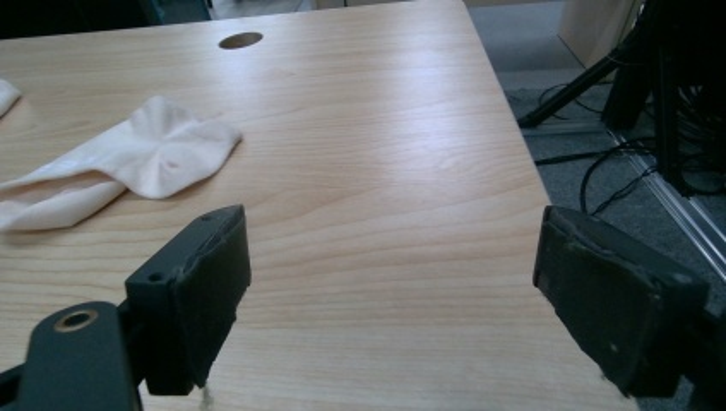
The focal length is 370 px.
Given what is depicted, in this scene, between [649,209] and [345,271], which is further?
[649,209]

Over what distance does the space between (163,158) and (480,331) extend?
0.227 m

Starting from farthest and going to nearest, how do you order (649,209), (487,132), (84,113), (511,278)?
(649,209), (84,113), (487,132), (511,278)

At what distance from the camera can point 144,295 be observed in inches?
2.47

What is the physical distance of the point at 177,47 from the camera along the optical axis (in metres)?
0.424

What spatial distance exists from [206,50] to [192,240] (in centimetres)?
39.4

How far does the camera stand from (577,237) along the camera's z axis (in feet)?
0.255

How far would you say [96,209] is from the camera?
0.729 ft

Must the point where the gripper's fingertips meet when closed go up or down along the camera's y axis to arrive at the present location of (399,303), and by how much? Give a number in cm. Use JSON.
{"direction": "down", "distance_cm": 3.5}

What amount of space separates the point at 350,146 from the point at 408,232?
8.3cm

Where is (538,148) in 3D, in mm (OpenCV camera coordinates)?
(627, -203, 1320)

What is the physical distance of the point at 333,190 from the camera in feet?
0.691

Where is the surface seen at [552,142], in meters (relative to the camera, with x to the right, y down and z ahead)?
(0.682, -0.223, 1.331)

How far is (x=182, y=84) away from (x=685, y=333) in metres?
0.380

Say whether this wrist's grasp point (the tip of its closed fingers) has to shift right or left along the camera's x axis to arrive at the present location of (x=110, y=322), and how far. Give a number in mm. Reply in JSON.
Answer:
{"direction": "left", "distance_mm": 49}

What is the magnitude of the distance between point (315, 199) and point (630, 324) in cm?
16.2

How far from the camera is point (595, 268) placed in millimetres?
73

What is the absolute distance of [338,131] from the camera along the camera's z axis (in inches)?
10.06

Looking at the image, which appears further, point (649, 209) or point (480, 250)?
point (649, 209)

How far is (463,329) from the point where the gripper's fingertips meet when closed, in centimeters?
6.0

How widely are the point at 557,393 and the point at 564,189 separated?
3.916 ft

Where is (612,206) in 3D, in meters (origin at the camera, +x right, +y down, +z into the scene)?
(0.734, 0.004, 1.087)

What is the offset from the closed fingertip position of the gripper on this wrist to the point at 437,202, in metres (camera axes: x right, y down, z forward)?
(0.030, -0.008, 0.083)

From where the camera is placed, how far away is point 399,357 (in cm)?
13.9

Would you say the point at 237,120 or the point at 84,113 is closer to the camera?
the point at 237,120

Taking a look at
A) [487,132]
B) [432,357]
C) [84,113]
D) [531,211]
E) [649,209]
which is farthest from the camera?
[649,209]

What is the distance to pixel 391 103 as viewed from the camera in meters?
0.275
